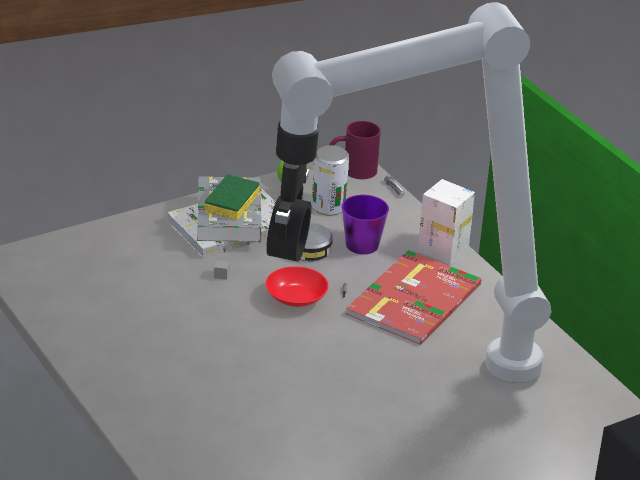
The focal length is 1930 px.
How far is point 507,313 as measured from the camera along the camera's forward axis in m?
3.221

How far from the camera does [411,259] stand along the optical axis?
3.562 metres

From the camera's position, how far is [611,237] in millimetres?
3821

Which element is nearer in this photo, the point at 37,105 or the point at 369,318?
the point at 369,318

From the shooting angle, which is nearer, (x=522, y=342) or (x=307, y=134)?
(x=307, y=134)

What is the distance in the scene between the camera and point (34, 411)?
454.0cm

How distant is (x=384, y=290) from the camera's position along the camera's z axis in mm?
3476

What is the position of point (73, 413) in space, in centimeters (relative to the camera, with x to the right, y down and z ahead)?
(-58.1, 40.9, 454.2)

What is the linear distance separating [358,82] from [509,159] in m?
0.313

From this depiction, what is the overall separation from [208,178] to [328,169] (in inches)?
9.23

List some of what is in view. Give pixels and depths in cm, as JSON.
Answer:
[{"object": "can", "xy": [330, 180], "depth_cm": 364.5}, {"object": "block", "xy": [221, 269], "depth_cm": 348.9}]

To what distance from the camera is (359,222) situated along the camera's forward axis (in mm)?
3538

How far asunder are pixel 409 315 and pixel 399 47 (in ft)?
2.223

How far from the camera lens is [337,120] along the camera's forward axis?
5.730 metres

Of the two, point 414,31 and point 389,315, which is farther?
point 414,31

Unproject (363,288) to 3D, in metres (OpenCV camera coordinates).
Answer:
(0.079, 0.088, 3.501)

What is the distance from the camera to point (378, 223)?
3547 millimetres

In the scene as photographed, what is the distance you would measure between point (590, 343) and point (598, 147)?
0.442 metres
